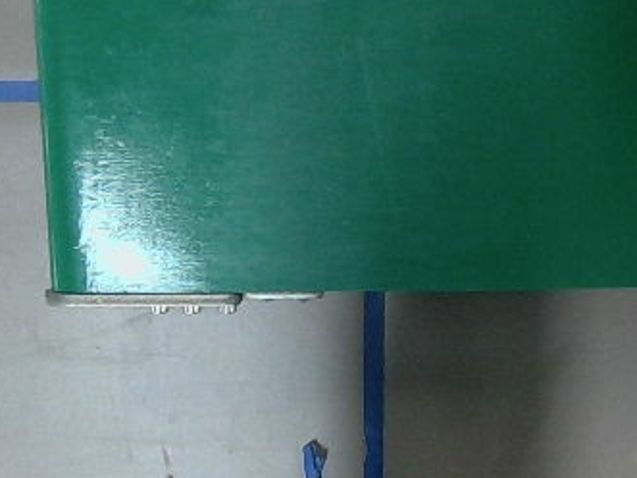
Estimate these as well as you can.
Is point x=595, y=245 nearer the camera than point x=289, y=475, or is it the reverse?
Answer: Point x=595, y=245.
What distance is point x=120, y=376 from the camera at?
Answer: 440 millimetres.
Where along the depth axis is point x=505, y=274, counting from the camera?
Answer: 357 millimetres.
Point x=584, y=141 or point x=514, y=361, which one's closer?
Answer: Point x=584, y=141.
